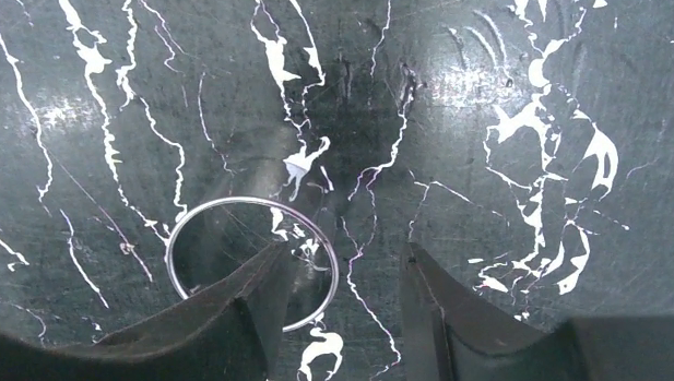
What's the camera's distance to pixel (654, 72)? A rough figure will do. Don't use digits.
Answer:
sixteen centimetres
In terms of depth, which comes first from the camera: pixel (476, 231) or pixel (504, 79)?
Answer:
pixel (504, 79)
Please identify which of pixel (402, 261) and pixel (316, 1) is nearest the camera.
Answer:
pixel (316, 1)
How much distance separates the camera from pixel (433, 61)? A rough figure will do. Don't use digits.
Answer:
sixteen centimetres
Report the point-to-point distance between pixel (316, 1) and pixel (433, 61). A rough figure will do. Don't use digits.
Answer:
four centimetres
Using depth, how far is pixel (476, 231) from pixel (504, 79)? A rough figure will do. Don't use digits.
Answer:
six centimetres
